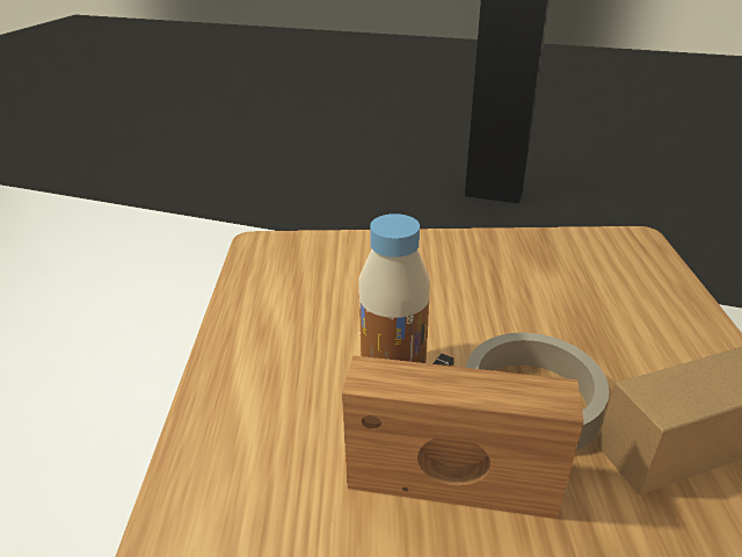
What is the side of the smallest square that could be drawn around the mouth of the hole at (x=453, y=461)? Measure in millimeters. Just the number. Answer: 40
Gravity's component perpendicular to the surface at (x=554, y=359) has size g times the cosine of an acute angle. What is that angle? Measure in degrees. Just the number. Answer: 90
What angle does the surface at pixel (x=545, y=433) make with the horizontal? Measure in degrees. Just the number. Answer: 90
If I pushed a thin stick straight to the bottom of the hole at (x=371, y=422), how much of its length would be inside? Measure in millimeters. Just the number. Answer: 4
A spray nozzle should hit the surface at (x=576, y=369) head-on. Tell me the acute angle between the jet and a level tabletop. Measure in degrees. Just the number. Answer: 0
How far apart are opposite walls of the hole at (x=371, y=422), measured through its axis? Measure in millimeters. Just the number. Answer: 11
